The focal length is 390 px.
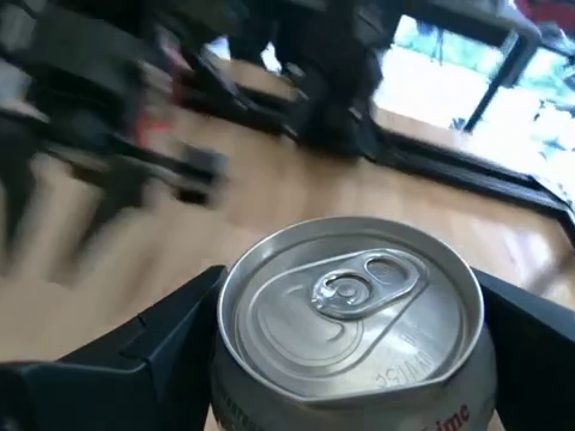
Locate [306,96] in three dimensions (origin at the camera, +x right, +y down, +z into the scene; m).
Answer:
(0.025, -0.156, 0.509)

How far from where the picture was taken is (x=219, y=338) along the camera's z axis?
8.0 centimetres

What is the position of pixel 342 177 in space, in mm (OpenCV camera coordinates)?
(72, -49, 503)

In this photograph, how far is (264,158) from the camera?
0.491 metres

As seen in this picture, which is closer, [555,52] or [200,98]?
[200,98]

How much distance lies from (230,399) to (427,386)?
0.036 metres

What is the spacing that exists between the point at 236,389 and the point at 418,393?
0.033 metres

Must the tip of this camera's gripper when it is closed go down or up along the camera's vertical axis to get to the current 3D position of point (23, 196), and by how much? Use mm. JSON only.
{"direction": "up", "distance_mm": 29}

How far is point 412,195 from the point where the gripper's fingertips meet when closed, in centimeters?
43.2

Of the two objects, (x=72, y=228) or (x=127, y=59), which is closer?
(x=127, y=59)

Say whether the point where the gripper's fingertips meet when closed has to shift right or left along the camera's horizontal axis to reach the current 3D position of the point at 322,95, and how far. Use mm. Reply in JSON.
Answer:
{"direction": "right", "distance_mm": 27}

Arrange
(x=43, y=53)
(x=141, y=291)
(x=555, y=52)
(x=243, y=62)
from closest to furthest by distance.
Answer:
1. (x=43, y=53)
2. (x=141, y=291)
3. (x=243, y=62)
4. (x=555, y=52)

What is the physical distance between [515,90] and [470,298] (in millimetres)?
3703

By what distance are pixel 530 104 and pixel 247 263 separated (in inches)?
148.23

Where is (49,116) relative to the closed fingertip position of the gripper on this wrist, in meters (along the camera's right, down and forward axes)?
(-0.150, -0.074, 0.117)

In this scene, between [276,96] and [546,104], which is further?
[546,104]

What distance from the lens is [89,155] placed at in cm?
23.5

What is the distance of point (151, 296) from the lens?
32.6 centimetres

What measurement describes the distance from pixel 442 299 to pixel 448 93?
335.7 centimetres

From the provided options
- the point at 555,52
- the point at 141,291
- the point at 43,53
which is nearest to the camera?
the point at 43,53

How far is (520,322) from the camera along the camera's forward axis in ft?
0.237

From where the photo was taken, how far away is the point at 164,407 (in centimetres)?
6.4

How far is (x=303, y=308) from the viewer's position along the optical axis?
0.082 metres

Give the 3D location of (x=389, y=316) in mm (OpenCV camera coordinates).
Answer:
(21, 21, 79)

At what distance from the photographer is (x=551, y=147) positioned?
2.878 metres

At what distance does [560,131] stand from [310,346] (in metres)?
3.798

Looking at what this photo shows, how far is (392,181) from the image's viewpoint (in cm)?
52.2
